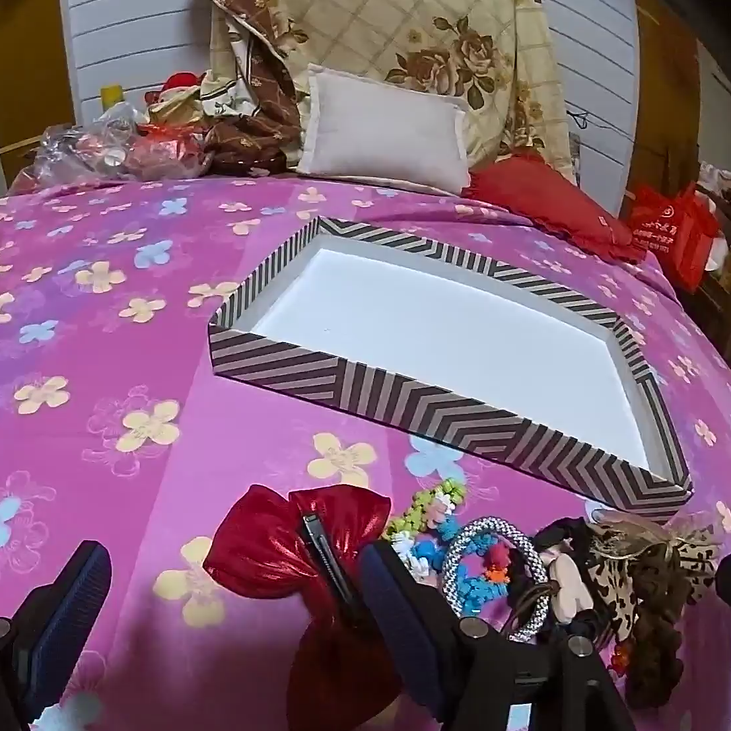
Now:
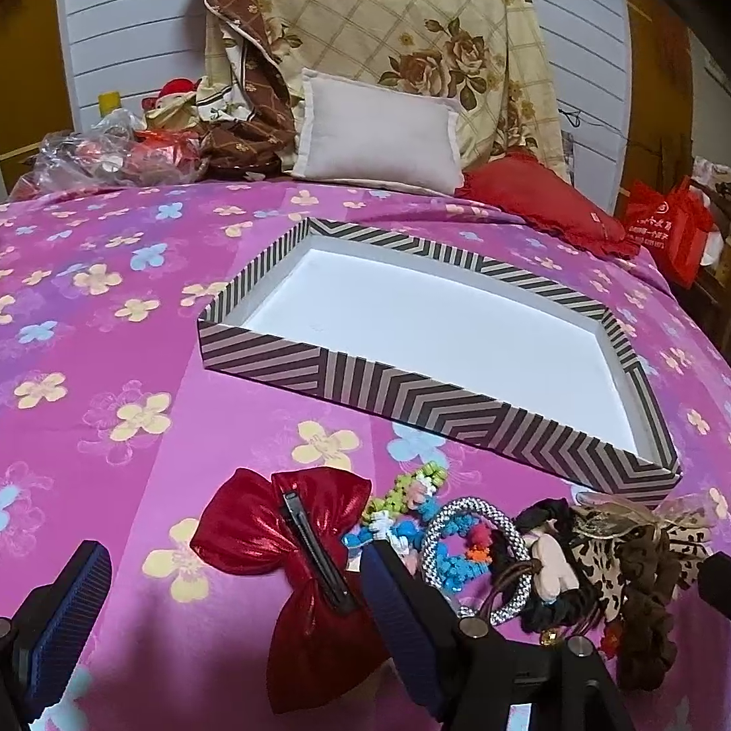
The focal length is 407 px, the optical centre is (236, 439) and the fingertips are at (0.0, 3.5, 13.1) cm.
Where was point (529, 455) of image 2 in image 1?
[546, 471]
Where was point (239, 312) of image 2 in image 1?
[250, 316]
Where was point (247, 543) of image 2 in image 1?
[264, 565]
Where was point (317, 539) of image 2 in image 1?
[338, 563]
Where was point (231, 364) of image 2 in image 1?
[243, 370]
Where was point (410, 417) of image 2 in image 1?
[428, 430]
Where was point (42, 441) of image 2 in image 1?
[44, 449]
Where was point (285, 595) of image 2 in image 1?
[305, 621]
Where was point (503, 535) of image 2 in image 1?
[521, 555]
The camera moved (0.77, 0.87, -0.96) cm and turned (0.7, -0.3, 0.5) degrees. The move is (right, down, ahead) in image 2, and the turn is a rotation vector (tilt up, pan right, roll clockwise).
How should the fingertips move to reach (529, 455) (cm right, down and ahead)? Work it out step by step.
Match in image 1: (546, 471)
Lens distortion: too large to triangulate
Depth by eye ≈ 18.3 cm
Right of the camera ≈ 16.3 cm
Down from the camera ≈ 0.9 cm
From the fingertips = (right, down, depth) − fingertips = (16.3, 0.9, 18.3) − (0.0, 3.5, 13.1) = (16.3, -2.6, 5.2) cm
Is that point where the fingertips would close? no
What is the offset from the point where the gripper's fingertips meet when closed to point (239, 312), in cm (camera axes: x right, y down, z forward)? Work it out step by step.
Match in image 1: (250, 316)
Lens distortion: small
Without the rotation = (250, 316) rotated by (-0.7, 0.3, -0.5) degrees = (251, 321)
Parallax in x = 251 − 239 = 12 px
Pixels from centre = 251 − 236 = 15 px
Depth = (focal length × move right − pixels from centre × move ahead) / parallax = (407 × 0.77 − 15 × (-0.96)) / 12 = (313.39 − (-14.4)) / 12 = 327.79 / 12 = 27.3 cm
Right of the camera ≈ 0.2 cm
Down from the camera ≈ -8.8 cm
From the fingertips = (right, down, depth) − fingertips = (0.2, -8.8, 27.3) − (0.0, 3.5, 13.1) = (0.2, -12.3, 14.2) cm
Is that point where the fingertips would close? no
